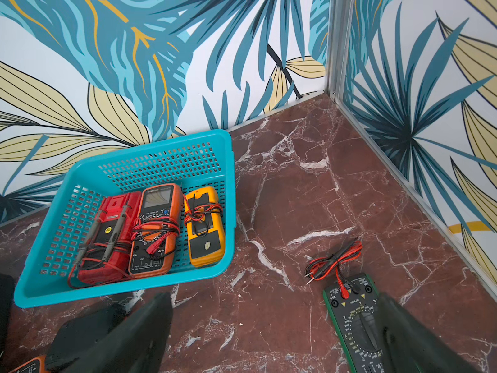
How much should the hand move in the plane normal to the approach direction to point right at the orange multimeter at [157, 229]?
21.4 centimetres to the left, then 16.1 centimetres down

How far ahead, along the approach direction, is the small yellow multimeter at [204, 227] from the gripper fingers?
25.8 centimetres

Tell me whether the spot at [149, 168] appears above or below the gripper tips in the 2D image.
Above

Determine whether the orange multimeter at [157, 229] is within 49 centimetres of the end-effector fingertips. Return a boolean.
True

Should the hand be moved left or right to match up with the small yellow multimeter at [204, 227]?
Left

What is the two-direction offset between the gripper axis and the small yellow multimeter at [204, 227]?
12.5 centimetres to the left, then 15.8 centimetres down

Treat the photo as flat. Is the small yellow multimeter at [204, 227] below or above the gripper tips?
Above

